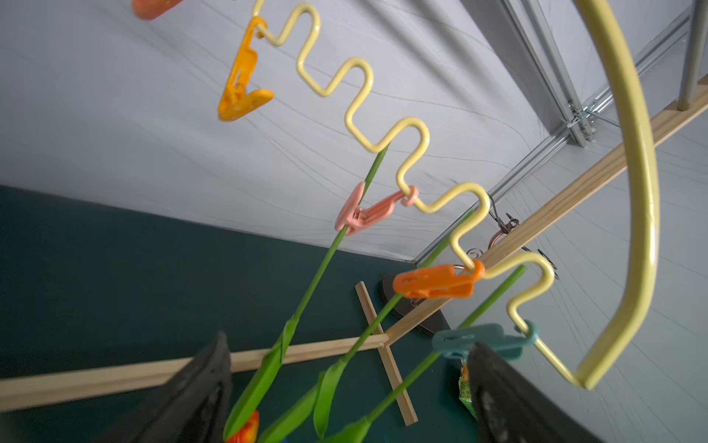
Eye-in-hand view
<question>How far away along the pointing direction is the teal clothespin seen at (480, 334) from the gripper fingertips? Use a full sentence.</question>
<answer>Along the tool axis, the teal clothespin seen at (480, 334) sits beyond the tool tip by 3.8 cm.</answer>
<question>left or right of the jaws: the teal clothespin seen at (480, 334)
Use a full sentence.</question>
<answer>In the photo, the teal clothespin seen at (480, 334) is found to the right of the gripper.</answer>
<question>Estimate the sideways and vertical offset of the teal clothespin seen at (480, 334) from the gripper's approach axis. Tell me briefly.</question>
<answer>Move 7.7 cm right and 3.7 cm down.</answer>
